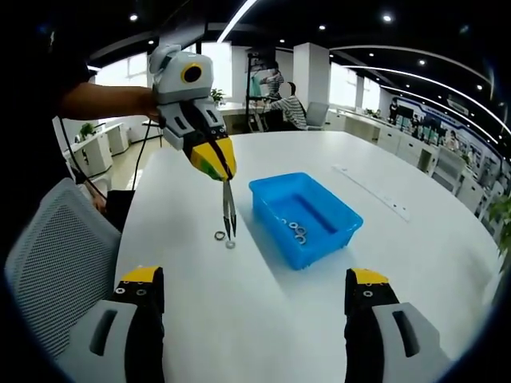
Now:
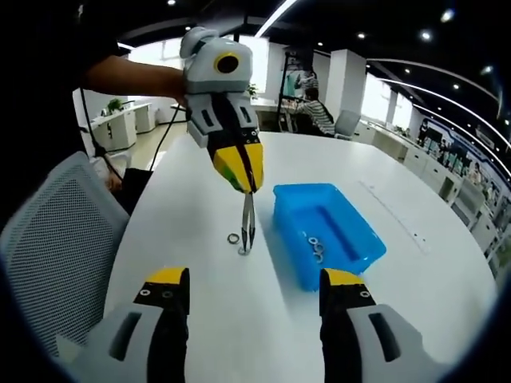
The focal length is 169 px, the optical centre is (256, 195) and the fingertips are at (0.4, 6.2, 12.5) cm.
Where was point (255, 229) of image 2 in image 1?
[236, 218]
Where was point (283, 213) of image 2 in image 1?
[262, 205]
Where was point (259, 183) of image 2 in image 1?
[234, 170]
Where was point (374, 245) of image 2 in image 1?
[352, 219]
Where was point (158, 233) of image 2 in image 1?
[150, 243]
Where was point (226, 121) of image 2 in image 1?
[196, 123]
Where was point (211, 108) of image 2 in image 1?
[182, 114]
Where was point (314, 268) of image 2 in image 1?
[298, 249]
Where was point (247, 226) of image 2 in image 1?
[229, 214]
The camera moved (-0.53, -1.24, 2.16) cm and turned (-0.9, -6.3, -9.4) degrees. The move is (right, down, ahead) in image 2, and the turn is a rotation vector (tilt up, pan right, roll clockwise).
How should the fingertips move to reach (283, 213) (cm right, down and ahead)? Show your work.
In image 1: (262, 205)
Lens distortion: small
Without the rotation = (262, 205) rotated by (0.9, 6.3, 9.4) degrees = (279, 205)
Disparity in y = 205 - 213 = -8 px, too small to triangulate
Depth ~ 24.3 cm
Right of the camera ~ 4.0 cm
Down from the camera ~ 2.7 cm
Offset = (right, down, depth) - fingertips = (4.0, 2.7, 24.3) - (0.4, 6.2, 12.5) = (3.6, -3.5, 11.8) cm
Between the fingers? no
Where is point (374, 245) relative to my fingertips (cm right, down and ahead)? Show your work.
In image 1: (352, 219)
Lens distortion: too large to triangulate
Depth ~ 18.9 cm
Right of the camera ~ 16.8 cm
Down from the camera ~ 7.1 cm
Offset = (right, down, depth) - fingertips = (16.8, 7.1, 18.9) - (0.4, 6.2, 12.5) = (16.4, 0.9, 6.4) cm
Between the fingers? no
